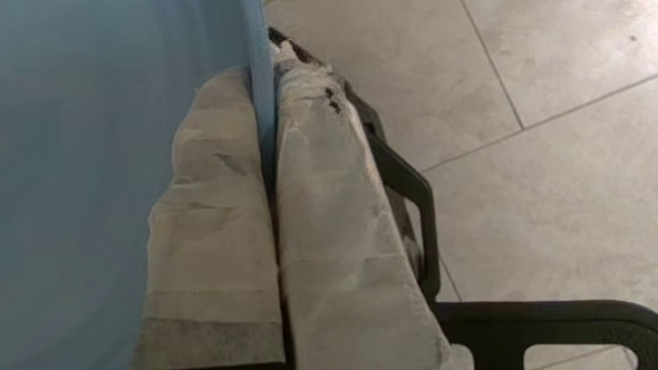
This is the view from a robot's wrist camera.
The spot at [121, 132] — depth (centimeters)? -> From the lens, the spot at [121, 132] is about 15.9 cm away.
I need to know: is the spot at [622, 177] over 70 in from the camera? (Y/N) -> N.
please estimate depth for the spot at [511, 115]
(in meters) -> From the lens, the spot at [511, 115] is about 1.068 m away.
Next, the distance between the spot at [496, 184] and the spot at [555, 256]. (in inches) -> The segment joining the spot at [496, 184] and the spot at [555, 256] has a length of 5.2 in.
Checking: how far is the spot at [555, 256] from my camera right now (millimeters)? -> The spot at [555, 256] has a depth from the camera of 1098 mm.
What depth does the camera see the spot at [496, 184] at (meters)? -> Measured from the camera, the spot at [496, 184] is 1.090 m away.
